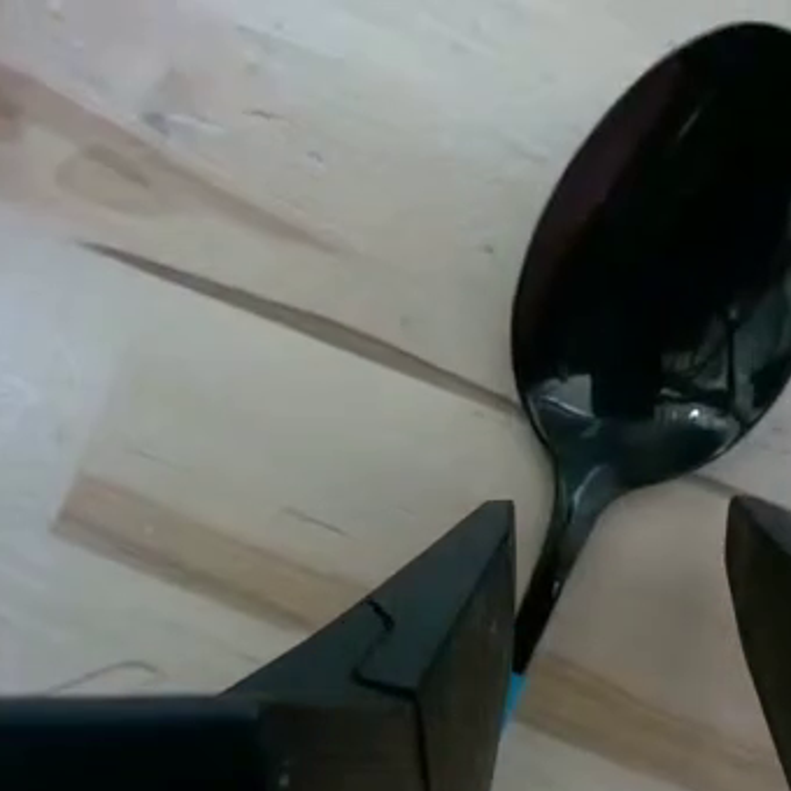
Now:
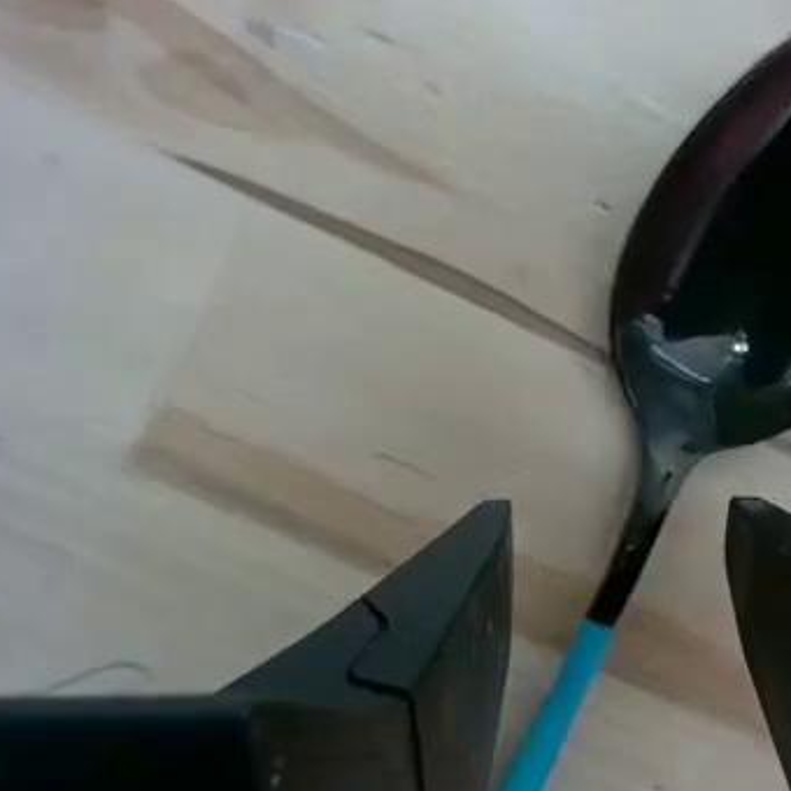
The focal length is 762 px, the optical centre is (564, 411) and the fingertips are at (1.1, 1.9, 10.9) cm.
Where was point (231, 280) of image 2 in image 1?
[139, 355]
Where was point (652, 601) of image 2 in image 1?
[561, 646]
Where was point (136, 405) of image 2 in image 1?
[58, 478]
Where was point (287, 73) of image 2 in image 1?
[181, 157]
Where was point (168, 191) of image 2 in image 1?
[81, 278]
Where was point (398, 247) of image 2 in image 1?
[290, 309]
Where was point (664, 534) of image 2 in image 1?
[574, 577]
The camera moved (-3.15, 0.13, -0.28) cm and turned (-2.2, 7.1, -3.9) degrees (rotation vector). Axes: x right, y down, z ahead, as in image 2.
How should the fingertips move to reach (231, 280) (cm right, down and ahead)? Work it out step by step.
Same point in image 1: (139, 355)
Lens distortion: small
With the camera's turn undone = (139, 355) rotated by (2.2, -7.1, 3.9) degrees = (9, 285)
Shift in x = 9 - 231 = -222 px
Pixels from centre = 9 - 564 = -555 px
Depth = (focal length * move right - pixels from centre * move ahead) / shift = (762 * (-3.15) - (-555) * (-0.28)) / (-222) = (-2400.3 - 155.4) / (-222) = -2555.7 / (-222) = 11.5 cm
Right of the camera = (x - centre x) * depth / focal length = (231 - 564) * 11.5 / 762 = -5.0 cm
Down from the camera = (y - centre y) * depth / focal length = (280 - 411) * 11.5 / 762 = -2.0 cm
From the fingertips = (right, down, depth) - fingertips = (-5.0, -2.0, 11.5) - (1.1, 1.9, 10.9) = (-6.1, -3.9, 0.6) cm
Is that point where the fingertips would close? no
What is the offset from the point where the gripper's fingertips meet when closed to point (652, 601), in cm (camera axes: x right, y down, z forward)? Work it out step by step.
Same point in image 1: (561, 646)
Lens distortion: small
With the camera's turn undone = (561, 646) rotated by (2.2, -7.1, 3.9) degrees = (452, 612)
Shift in x = 452 - 652 = -200 px
Pixels from centre = 452 - 564 = -112 px
Depth = (focal length * move right - pixels from centre * move ahead) / shift = (762 * (-3.15) - (-112) * (-0.28)) / (-200) = (-2400.3 - 31.36) / (-200) = -2431.66 / (-200) = 12.2 cm
Right of the camera = (x - centre x) * depth / focal length = (652 - 564) * 12.2 / 762 = 1.4 cm
Down from the camera = (y - centre y) * depth / focal length = (601 - 411) * 12.2 / 762 = 3.0 cm
From the fingertips = (right, down, depth) - fingertips = (1.4, 3.0, 12.2) - (1.1, 1.9, 10.9) = (0.3, 1.1, 1.3) cm
Is that point where the fingertips would close? maybe
